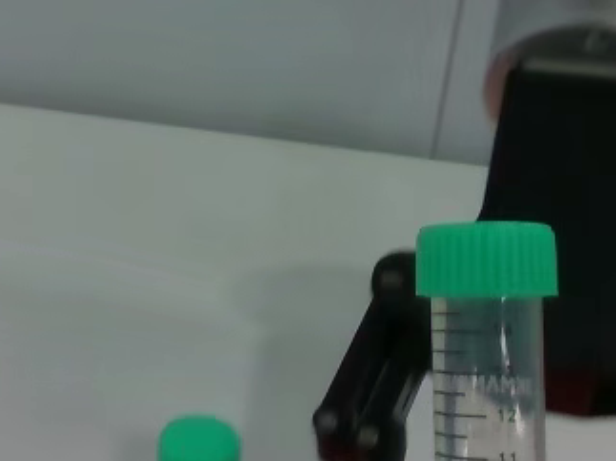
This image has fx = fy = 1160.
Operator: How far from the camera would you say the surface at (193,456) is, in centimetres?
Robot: About 27.8 centimetres.
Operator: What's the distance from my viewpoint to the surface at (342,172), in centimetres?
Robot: About 74.4 centimetres.
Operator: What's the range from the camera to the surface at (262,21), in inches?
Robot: About 29.7 inches.
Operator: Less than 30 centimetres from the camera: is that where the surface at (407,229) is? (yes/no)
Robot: No.
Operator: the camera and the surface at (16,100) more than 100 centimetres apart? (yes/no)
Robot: No.
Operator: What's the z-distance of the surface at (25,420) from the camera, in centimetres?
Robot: About 46.8 centimetres.
